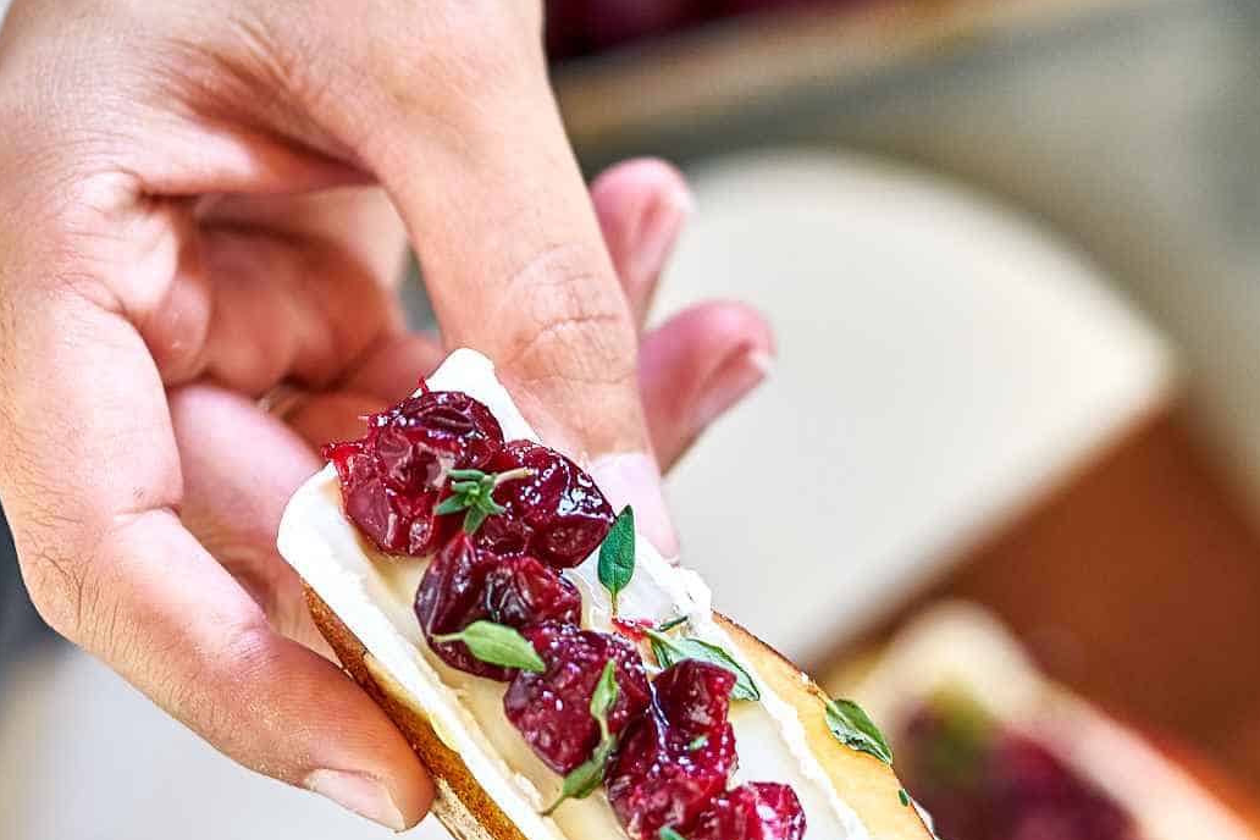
estimated 3D distance, the glossy red cranberry seen at (673,752) to the green herb garnish seen at (602,747): 8 mm
camera range to the glossy red cranberry seen at (673,752): 336 mm
distance from camera to the white brie cheese slice seen at (596,824): 343 mm
the green herb garnish seen at (602,747) max extent: 19 mm
the green herb garnish seen at (602,747) depth estimate: 336 mm
